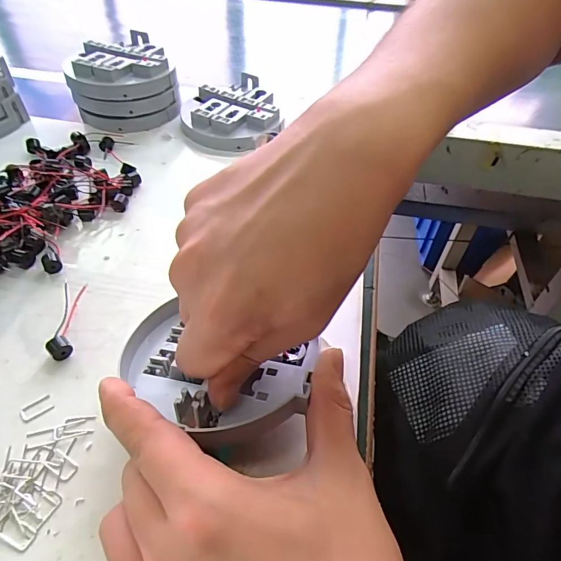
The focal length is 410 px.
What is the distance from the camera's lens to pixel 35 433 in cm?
21.4

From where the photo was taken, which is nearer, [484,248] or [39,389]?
[39,389]

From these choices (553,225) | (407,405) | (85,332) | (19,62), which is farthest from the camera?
(19,62)

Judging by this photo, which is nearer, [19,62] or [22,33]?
[22,33]

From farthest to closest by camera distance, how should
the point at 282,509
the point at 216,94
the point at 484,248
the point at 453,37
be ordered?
the point at 484,248 → the point at 216,94 → the point at 453,37 → the point at 282,509

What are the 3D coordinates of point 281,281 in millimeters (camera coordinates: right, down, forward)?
(1, 1, 158)

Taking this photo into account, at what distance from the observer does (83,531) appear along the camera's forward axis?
18.6 cm

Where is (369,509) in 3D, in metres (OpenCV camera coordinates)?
(0.033, 0.084, 0.152)

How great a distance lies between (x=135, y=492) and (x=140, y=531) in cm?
1.4

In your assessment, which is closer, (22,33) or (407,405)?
(407,405)

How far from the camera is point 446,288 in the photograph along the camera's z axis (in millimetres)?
1119

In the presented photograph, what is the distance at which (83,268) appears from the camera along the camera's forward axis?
0.290 m

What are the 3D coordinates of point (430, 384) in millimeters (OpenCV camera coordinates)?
(130, 90, 354)

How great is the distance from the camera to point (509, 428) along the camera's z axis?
0.308 metres

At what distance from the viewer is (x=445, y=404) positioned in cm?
33.8

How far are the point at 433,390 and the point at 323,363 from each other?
0.195 metres

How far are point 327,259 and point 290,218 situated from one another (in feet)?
0.071

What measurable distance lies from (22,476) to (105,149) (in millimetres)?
284

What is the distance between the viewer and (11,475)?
0.199 m

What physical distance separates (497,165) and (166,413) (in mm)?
416

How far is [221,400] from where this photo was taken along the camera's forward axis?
0.187 m

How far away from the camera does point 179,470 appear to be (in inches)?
5.70

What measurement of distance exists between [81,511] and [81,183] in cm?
24.7
